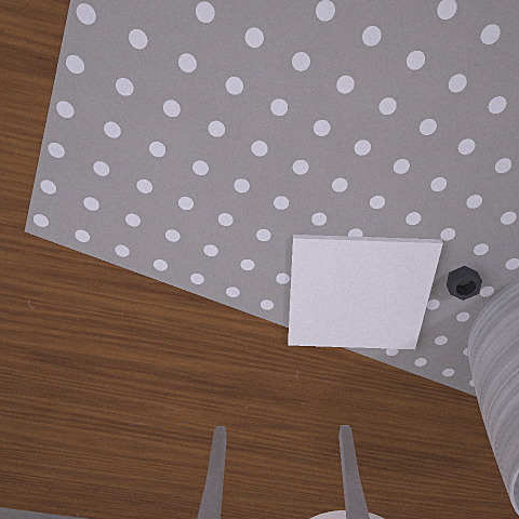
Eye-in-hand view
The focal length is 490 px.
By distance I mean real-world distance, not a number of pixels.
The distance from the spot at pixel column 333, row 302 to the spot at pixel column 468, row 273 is 7.6 cm.
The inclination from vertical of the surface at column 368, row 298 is 90 degrees.
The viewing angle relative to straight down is 36 degrees.
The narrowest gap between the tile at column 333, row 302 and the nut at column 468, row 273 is 0.9 cm.
